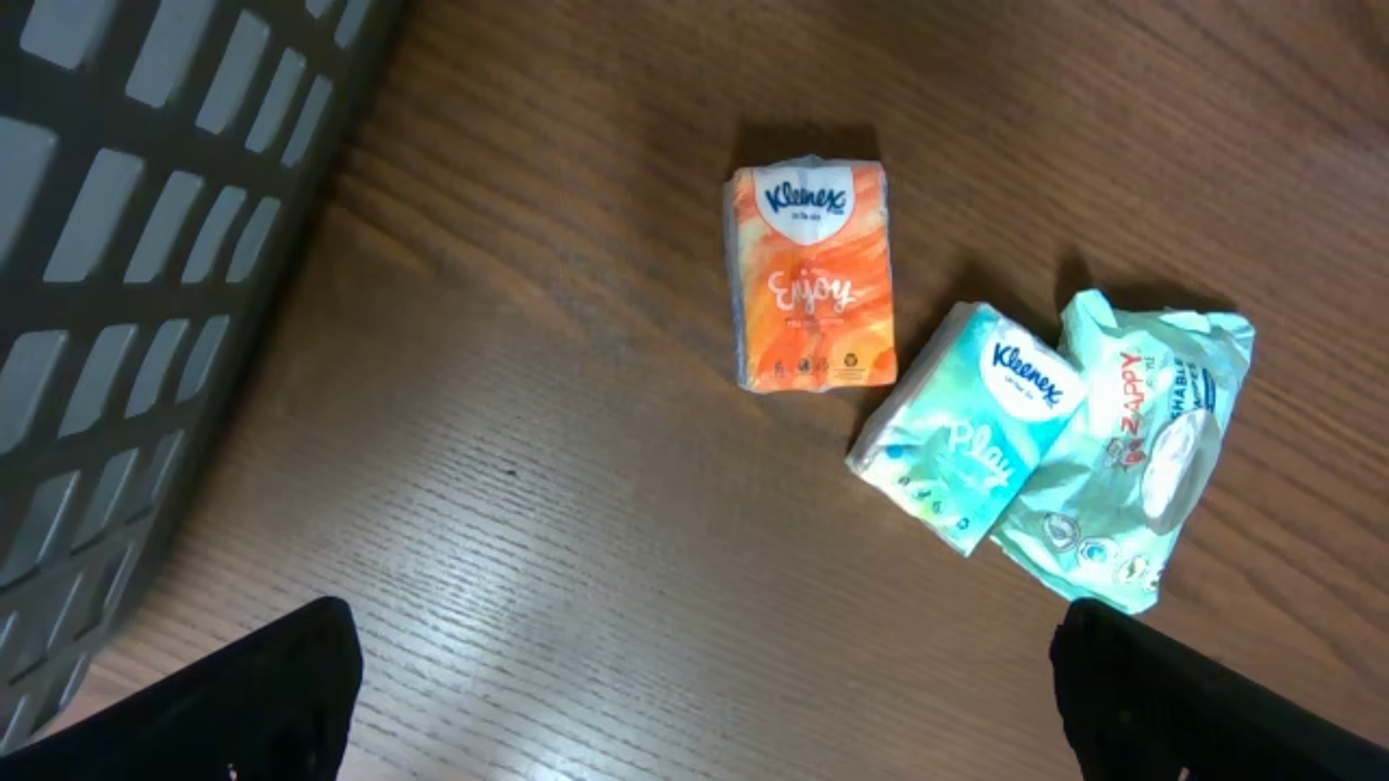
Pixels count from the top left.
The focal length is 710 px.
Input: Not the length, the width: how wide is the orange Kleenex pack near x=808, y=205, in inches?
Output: Roughly 2.1 inches.
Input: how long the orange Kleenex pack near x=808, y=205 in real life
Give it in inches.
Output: 3.0 inches end to end.
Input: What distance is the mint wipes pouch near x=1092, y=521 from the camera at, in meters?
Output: Its depth is about 0.248 meters.
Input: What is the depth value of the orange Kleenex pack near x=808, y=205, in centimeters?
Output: It's about 23.0 centimeters away.
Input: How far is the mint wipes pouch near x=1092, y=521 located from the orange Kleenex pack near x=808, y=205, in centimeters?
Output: It comes to 15.0 centimeters.
